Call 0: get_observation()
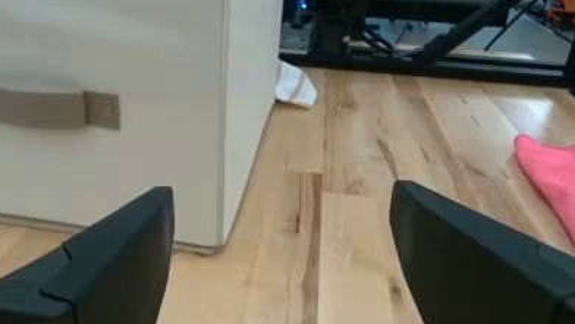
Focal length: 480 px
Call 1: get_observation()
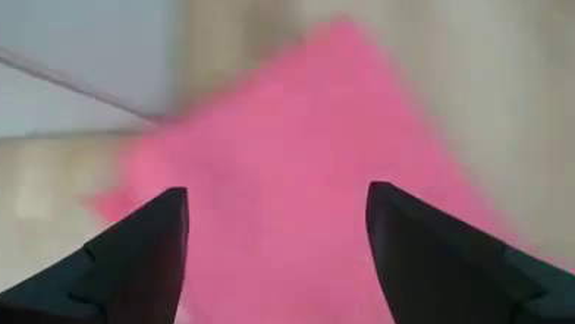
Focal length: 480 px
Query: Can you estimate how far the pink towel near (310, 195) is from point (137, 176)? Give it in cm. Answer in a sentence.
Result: I'd say 9.8 centimetres.
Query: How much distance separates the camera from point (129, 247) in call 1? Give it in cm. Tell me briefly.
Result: 7.2 centimetres, roughly.
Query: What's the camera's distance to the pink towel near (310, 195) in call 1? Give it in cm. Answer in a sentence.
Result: I'd say 23.9 centimetres.
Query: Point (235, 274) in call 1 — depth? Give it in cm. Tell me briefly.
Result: Roughly 24.4 centimetres.
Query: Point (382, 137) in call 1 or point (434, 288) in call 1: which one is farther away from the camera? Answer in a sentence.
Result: It's point (382, 137) in call 1.
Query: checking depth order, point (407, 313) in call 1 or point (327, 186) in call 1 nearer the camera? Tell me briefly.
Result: Closer: point (407, 313) in call 1
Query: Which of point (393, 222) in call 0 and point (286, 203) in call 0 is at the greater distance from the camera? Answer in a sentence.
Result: Point (286, 203) in call 0 is deeper.
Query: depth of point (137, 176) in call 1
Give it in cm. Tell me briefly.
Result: Around 26.2 centimetres.
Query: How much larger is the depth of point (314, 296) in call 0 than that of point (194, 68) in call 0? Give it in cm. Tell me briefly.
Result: Just about 4.6 centimetres.
